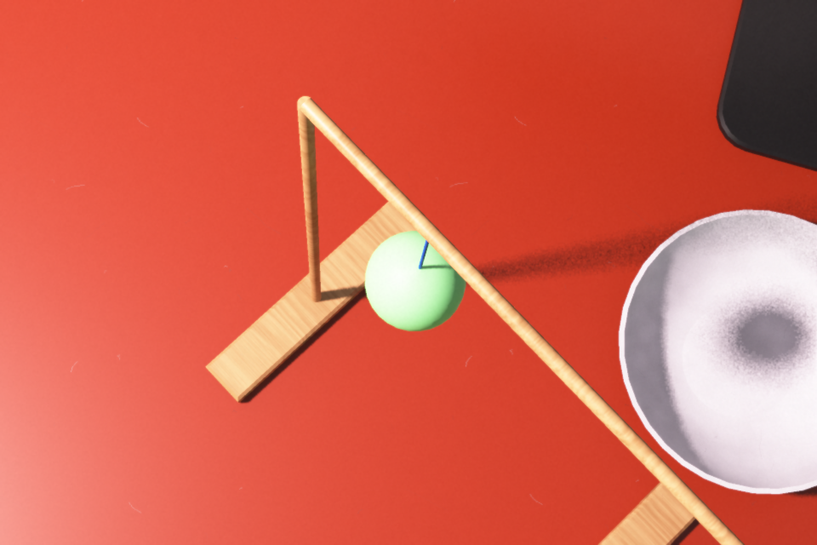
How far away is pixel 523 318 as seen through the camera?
497 millimetres

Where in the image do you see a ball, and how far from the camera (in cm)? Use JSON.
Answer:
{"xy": [412, 285], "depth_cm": 56.1}

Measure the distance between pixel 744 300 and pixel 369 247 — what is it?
0.24 metres

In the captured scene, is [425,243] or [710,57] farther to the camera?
[710,57]

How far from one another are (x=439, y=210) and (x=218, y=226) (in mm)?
144

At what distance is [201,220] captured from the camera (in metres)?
0.89

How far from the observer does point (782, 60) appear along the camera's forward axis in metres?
0.92

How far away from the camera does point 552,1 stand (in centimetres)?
93.1

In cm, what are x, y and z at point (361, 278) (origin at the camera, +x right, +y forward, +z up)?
(-3.0, 87.0, -0.4)

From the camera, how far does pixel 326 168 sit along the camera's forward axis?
2.943 feet

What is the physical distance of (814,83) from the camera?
0.92m

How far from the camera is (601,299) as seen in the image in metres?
0.89

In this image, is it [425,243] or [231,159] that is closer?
[425,243]

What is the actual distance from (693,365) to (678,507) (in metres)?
0.09

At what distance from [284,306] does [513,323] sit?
38.5cm

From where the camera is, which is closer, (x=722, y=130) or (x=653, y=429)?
(x=653, y=429)

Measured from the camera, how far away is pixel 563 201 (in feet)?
2.96

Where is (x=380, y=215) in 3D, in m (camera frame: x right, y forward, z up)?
(-0.018, 0.880, 0.036)
